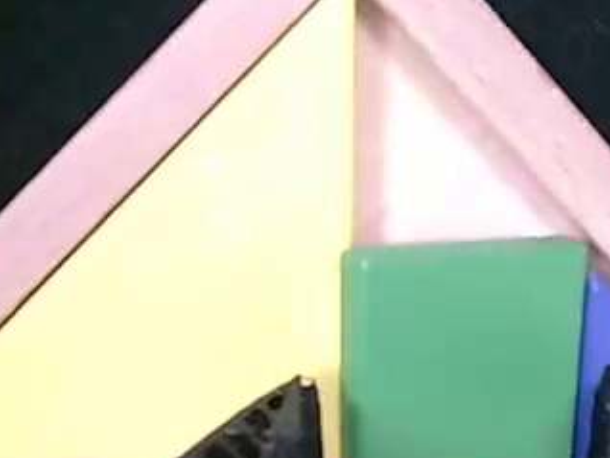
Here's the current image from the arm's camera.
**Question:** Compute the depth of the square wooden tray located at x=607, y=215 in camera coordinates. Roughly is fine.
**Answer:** 129 mm

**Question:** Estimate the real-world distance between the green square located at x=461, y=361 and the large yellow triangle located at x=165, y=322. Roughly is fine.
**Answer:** 43 mm

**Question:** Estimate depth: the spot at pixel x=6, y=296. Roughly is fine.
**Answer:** 128 mm

